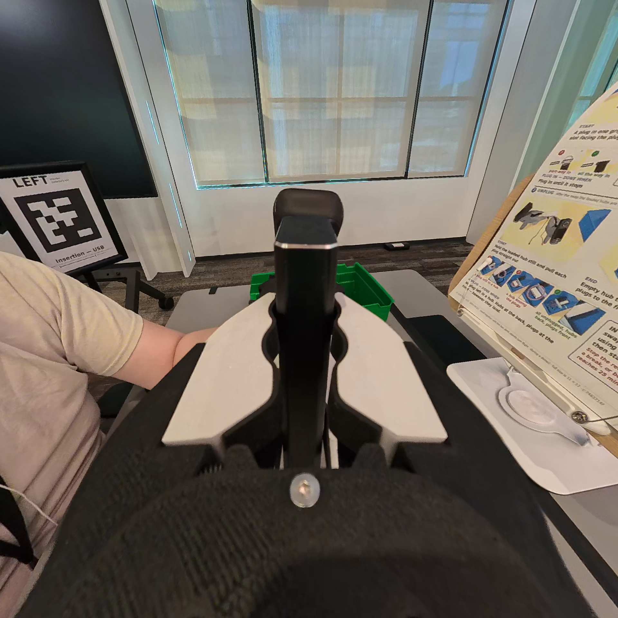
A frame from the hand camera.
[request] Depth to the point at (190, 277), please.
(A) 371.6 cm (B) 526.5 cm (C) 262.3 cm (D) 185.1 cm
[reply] C
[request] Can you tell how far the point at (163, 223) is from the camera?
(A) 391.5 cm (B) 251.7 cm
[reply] B
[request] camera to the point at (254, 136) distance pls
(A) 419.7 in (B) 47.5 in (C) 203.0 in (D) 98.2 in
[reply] D
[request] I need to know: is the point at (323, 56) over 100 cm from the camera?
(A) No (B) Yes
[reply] B
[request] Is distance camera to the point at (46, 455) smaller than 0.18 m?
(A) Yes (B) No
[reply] B
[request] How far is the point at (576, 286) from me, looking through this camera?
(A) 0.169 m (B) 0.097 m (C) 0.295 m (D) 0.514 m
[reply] C
